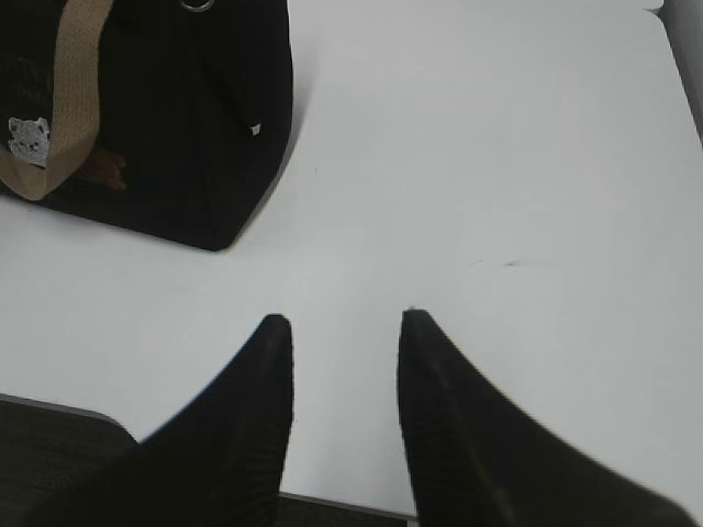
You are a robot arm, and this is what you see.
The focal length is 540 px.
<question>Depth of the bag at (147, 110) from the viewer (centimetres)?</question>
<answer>32</answer>
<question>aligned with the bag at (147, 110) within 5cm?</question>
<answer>no</answer>
